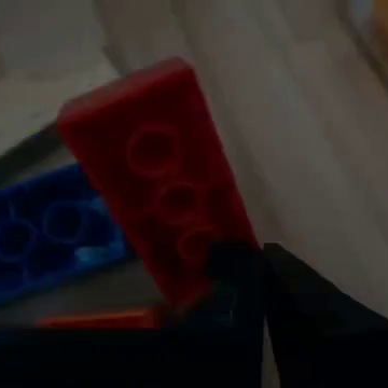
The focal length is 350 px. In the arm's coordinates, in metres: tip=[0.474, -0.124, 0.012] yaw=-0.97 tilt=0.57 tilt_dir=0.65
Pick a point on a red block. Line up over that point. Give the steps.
Red block: at (154, 172)
Spot straight below the gripper: (261, 256)
Offset right in the image ≈ -0.026 m
Offset up in the image ≈ 0.017 m
Image right, in the arm's axes = (cos(yaw), sin(yaw)) = (cos(-0.97), sin(-0.97)) = (0.565, -0.825)
Image up, in the arm's axes = (-sin(yaw), cos(yaw)) = (0.825, 0.565)
Move = offset right * image right + offset up * image up = -0.026 * (0.565, -0.825) + 0.017 * (0.825, 0.565) = (-0.001, 0.031) m
New position = tip + move = (0.474, -0.124) + (-0.001, 0.031) = (0.473, -0.093) m
Distance to move = sqrt((-0.001)^2 + 0.031^2) = 0.031 m
Lined up before the move (within 0.02 m)? 0.031 >= 0.02, so no
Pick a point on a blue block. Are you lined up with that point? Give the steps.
Blue block: at (3, 253)
Spot straight below the gripper: (261, 256)
Offset right in the image ≈ -0.078 m
Offset up in the image ≈ -0.001 m
Image right, in the arm's axes = (cos(yaw), sin(yaw)) = (cos(-0.97), sin(-0.97)) = (0.565, -0.825)
Image up, in the arm's axes = (-sin(yaw), cos(yaw)) = (0.825, 0.565)
Move = offset right * image right + offset up * image up = -0.078 * (0.565, -0.825) + (-0.001) * (0.825, 0.565) = (-0.045, 0.064) m
New position = tip + move = (0.474, -0.124) + (-0.045, 0.064) = (0.429, -0.060) m
Distance to move = sqrt((-0.045)^2 + 0.064^2) = 0.078 m
Lined up (within 0.02 m)? 0.078 >= 0.02, so no
